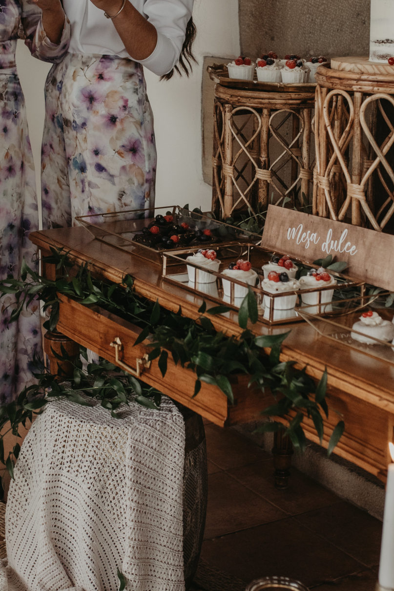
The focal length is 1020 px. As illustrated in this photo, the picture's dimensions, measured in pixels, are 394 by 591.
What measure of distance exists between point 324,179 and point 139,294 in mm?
443

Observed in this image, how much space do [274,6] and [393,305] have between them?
4.09 feet

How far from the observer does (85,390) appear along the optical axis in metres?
2.09

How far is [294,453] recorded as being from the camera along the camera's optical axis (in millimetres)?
2704

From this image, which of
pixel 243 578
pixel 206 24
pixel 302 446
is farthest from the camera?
pixel 206 24

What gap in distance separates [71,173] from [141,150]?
191 millimetres

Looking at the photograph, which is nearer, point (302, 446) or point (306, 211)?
point (302, 446)

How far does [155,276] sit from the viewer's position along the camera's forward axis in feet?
6.37

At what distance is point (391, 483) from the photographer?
1060 millimetres

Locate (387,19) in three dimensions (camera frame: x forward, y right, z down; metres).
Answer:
(1.91, 0.36, -0.52)

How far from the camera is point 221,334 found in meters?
1.72

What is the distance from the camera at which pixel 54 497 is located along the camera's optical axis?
6.48 ft

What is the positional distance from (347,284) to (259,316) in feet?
0.60

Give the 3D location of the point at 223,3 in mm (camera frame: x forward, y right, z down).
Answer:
(2962, 81, -862)

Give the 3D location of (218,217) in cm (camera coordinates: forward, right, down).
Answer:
(246, 5, -19)

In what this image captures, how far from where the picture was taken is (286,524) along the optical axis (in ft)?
8.23

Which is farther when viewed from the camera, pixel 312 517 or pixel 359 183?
pixel 312 517

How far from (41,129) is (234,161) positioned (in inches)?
84.2

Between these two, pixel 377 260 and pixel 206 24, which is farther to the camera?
pixel 206 24

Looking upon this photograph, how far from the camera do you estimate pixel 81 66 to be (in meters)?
2.47

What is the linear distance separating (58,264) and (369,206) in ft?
2.21

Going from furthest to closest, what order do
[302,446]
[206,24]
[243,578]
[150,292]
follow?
1. [206,24]
2. [243,578]
3. [150,292]
4. [302,446]

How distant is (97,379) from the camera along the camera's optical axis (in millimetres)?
2086
